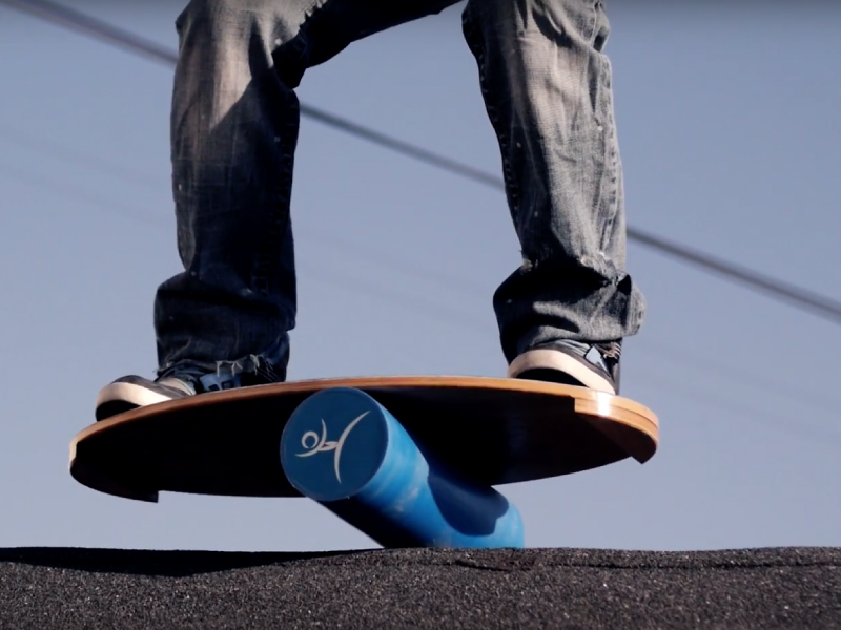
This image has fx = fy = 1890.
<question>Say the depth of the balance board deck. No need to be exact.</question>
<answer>roughly 2.4 m</answer>
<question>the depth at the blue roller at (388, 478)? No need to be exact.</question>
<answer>roughly 2.3 m</answer>
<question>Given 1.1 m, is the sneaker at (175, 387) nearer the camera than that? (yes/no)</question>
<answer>no</answer>
